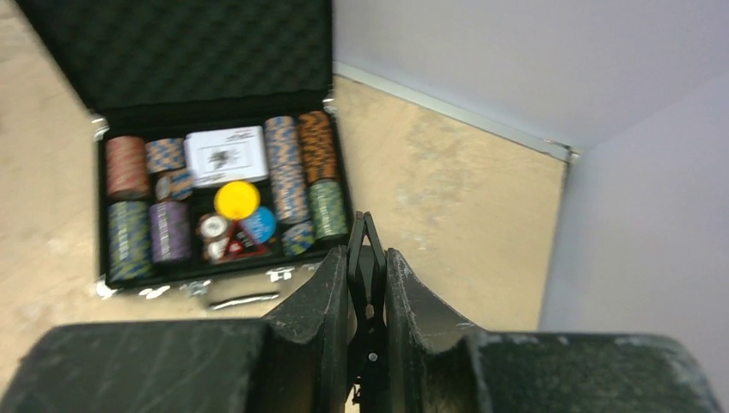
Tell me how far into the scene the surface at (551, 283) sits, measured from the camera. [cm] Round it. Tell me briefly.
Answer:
It's roughly 54 centimeters from the lens.
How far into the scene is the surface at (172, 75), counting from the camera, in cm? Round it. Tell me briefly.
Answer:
Somewhere near 44 centimeters.
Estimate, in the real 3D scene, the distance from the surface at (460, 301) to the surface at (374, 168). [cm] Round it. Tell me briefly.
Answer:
It comes to 22 centimeters.
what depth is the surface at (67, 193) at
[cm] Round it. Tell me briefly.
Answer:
Looks like 46 centimeters.
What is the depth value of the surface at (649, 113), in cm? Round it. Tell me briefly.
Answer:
The surface at (649, 113) sits about 49 centimeters away.
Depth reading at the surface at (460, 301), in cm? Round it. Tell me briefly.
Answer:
That's 50 centimeters.
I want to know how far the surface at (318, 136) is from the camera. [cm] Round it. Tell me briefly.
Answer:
48 centimeters.
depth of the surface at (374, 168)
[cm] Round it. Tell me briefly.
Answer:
Its depth is about 53 centimeters.
